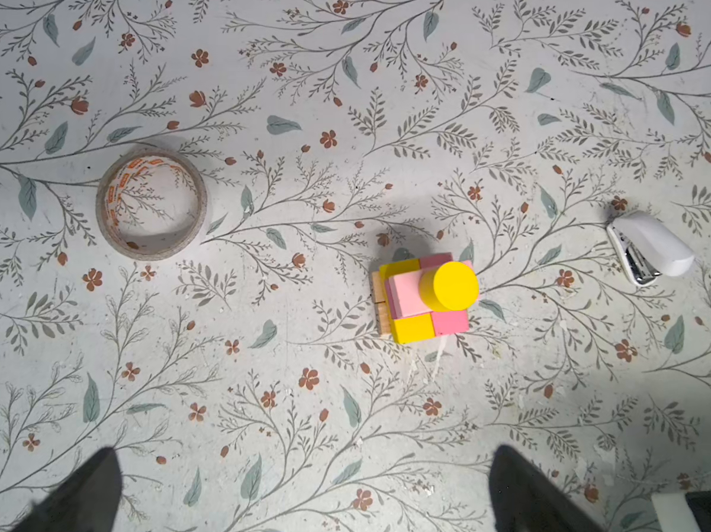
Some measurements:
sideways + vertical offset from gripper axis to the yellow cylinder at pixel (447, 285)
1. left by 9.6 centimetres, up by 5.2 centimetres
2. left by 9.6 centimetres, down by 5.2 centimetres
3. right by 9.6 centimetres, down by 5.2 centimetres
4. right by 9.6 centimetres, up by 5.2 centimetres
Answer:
3
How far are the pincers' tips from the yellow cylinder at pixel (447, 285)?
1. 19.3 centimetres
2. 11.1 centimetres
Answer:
1
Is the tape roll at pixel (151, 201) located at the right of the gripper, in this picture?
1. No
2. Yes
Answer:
1
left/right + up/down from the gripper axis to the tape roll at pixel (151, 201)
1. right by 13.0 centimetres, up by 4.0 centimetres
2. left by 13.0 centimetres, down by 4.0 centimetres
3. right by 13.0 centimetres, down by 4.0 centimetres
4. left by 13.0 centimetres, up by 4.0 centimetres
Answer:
2
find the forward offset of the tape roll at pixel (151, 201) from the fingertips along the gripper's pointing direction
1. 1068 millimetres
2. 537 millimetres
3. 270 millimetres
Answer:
3
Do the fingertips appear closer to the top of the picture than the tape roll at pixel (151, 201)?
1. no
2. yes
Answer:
1
